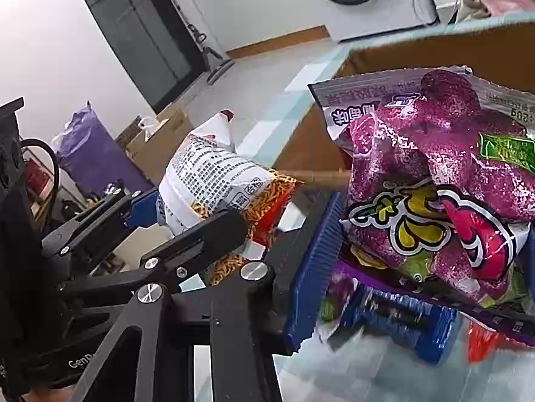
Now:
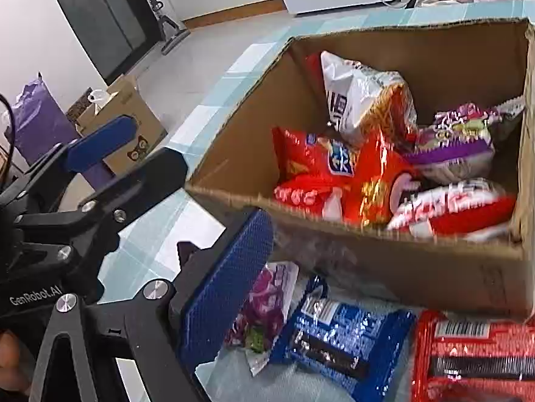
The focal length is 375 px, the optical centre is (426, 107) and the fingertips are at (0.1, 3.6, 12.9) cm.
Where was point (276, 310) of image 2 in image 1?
[347, 278]
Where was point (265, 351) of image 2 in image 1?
[334, 319]
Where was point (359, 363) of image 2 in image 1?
[422, 318]
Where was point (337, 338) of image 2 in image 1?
[402, 297]
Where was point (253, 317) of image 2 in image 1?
[329, 287]
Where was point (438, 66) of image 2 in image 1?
[478, 66]
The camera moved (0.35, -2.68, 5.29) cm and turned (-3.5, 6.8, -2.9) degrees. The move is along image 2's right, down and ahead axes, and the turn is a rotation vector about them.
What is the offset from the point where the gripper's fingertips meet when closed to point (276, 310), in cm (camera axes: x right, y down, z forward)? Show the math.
In image 1: (347, 278)
Lens distortion: too large to triangulate
Depth ≈ 22.3 cm
Right of the camera ≈ -10.7 cm
Down from the camera ≈ 14.4 cm
From the fingertips = (right, down, depth) - fingertips = (-10.7, 14.4, 22.3) - (0.1, 3.6, 12.9) = (-10.8, 10.8, 9.4) cm
Between the fingers? no
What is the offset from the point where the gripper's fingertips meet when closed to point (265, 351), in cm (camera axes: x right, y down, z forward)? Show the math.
In image 1: (334, 319)
Lens distortion: too large to triangulate
Depth ≈ 21.1 cm
Right of the camera ≈ -11.7 cm
Down from the camera ≈ 17.7 cm
From the fingertips = (right, down, depth) - fingertips = (-11.7, 17.7, 21.1) - (0.1, 3.6, 12.9) = (-11.8, 14.1, 8.2) cm
Between the fingers? no
